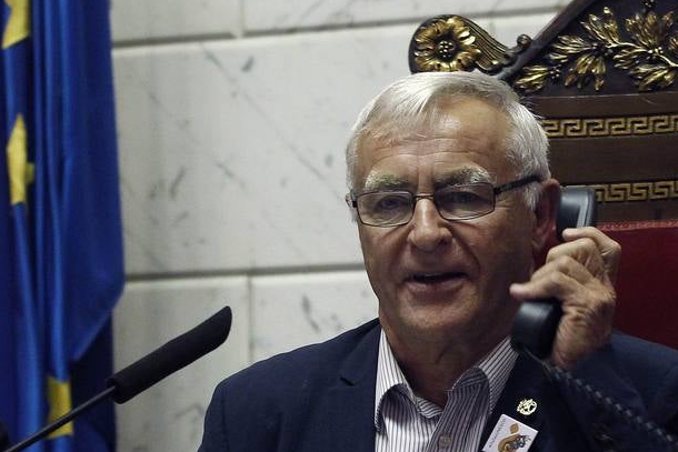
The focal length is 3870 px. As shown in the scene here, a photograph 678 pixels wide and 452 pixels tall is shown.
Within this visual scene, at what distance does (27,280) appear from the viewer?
813 cm

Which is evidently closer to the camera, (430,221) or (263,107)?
(430,221)

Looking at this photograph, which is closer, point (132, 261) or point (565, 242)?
point (565, 242)

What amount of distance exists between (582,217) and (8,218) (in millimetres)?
3688

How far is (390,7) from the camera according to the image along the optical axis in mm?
8458

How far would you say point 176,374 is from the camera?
8.72 m

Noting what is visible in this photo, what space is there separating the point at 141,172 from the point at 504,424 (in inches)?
153

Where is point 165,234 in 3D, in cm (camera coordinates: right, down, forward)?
(-39, 2, 871)

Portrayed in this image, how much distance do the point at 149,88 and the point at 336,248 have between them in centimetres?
62

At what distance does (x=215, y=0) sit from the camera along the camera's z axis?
28.6 ft

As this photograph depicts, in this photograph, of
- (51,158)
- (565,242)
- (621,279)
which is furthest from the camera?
(51,158)

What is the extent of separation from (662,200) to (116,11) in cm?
320

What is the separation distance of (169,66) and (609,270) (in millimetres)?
4190

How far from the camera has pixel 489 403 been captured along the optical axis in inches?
199

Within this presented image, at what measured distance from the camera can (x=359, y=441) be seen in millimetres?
5071

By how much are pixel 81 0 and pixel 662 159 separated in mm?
2675

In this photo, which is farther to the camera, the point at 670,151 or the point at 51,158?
the point at 51,158

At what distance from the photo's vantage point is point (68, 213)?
26.6ft

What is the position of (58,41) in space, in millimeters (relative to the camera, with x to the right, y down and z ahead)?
(-596, -392, 8212)

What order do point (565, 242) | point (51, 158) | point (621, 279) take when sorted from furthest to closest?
1. point (51, 158)
2. point (621, 279)
3. point (565, 242)

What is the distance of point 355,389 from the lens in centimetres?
520

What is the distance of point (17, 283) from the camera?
27.0 feet

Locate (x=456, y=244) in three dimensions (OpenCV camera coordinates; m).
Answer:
(0.15, 0.02, 5.08)
